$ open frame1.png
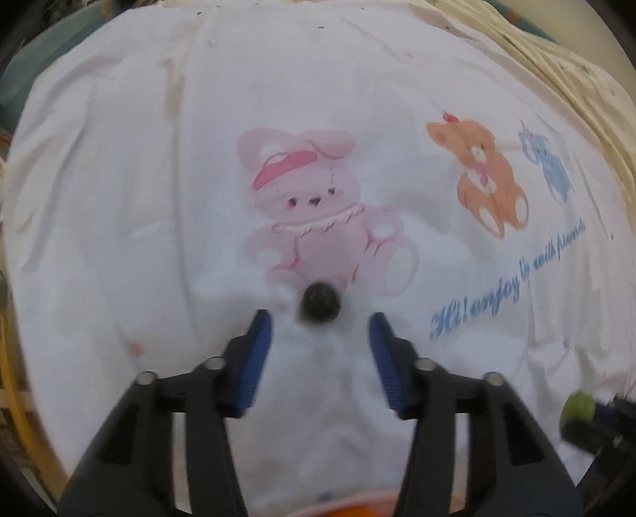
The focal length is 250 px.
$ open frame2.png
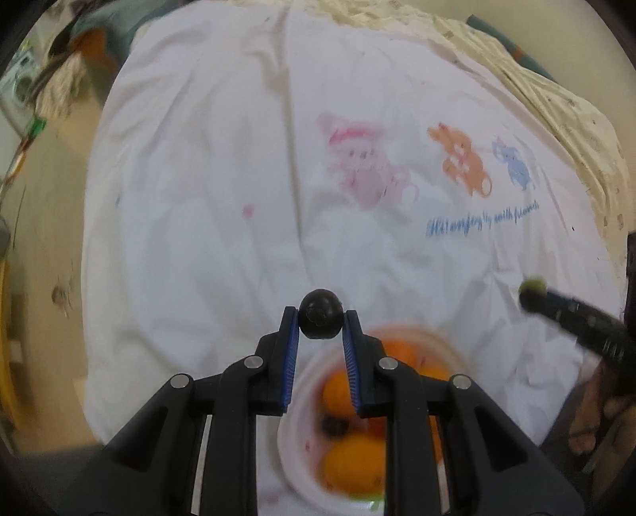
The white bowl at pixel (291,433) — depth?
Roughly 15.5 cm from the viewpoint.
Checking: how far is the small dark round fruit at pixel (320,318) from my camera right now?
I'd say 11.7 cm.
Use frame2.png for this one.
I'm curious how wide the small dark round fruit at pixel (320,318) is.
I'd put it at 2.3 cm.
